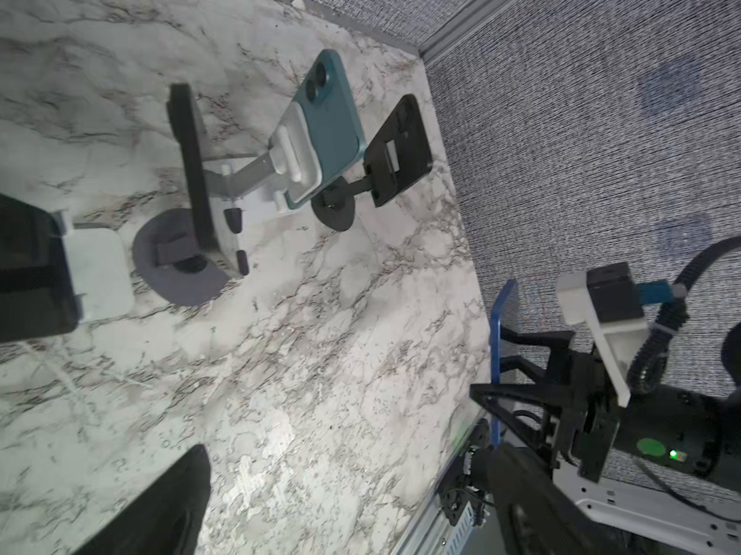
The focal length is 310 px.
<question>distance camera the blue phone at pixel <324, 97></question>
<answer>About 22.3 centimeters</answer>
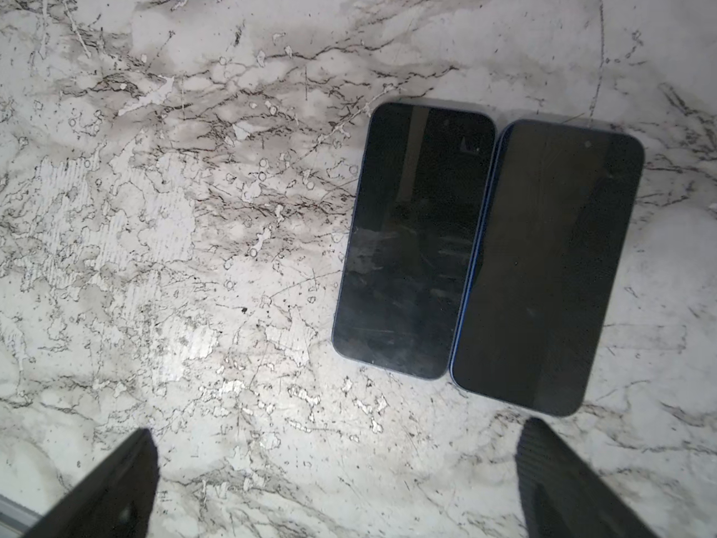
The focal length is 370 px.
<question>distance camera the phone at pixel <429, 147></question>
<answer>About 21.4 centimeters</answer>
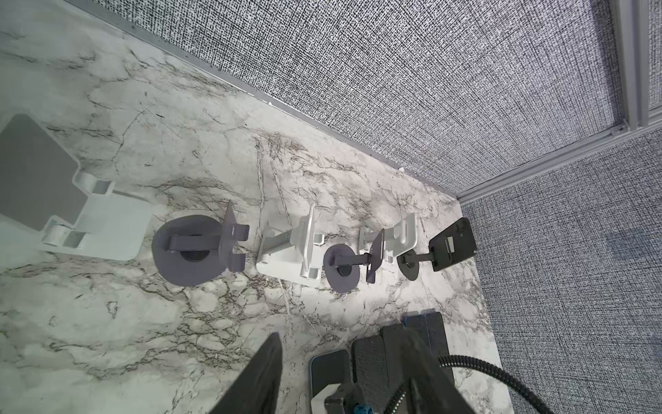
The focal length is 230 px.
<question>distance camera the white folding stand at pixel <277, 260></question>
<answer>About 34.8 centimeters</answer>
